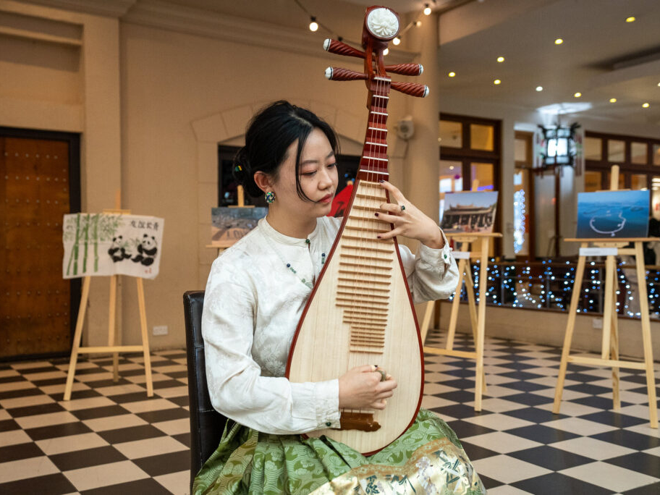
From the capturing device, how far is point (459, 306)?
25.4ft

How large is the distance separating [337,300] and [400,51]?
6694mm

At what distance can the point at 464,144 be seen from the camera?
998 centimetres

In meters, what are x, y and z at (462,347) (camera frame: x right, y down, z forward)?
(1.36, 1.03, 6.40)

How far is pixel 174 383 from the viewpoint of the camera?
4.73 m

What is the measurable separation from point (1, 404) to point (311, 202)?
3.66 m

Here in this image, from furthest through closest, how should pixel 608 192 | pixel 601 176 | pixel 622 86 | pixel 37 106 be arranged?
pixel 601 176
pixel 622 86
pixel 37 106
pixel 608 192

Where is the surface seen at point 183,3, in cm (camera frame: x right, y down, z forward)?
(-147, -244, 622)

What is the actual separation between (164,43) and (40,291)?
2.68m

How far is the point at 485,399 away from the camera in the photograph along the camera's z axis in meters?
4.33

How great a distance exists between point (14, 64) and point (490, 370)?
16.5 ft

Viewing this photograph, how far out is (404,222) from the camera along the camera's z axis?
1.27 metres

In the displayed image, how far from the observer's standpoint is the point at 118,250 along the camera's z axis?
444 centimetres

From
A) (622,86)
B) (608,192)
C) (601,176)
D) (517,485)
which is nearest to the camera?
(517,485)

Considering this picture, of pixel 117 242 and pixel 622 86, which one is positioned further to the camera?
pixel 622 86

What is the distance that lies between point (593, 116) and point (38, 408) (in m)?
10.5

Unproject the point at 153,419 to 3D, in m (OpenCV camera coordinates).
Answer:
(-1.07, 1.04, 3.75)

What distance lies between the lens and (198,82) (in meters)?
6.39

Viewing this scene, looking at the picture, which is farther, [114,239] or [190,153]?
[190,153]

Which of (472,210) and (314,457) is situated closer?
(314,457)

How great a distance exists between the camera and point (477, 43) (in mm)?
7285

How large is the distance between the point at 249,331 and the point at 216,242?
12.7ft

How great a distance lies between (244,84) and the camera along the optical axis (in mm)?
6672
